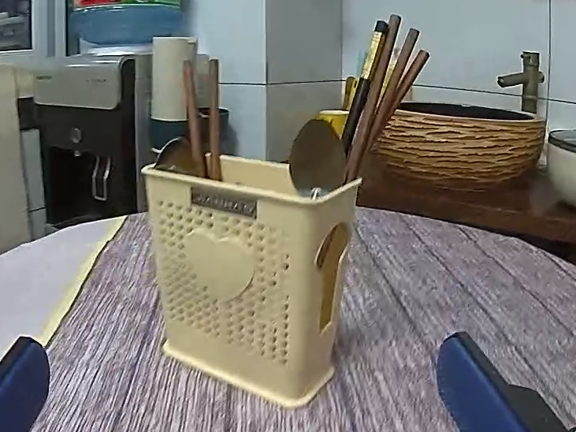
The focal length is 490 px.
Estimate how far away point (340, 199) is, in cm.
28.9
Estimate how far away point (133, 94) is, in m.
0.94
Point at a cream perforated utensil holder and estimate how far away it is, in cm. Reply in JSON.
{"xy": [247, 254], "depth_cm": 30.4}
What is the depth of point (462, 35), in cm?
112.4
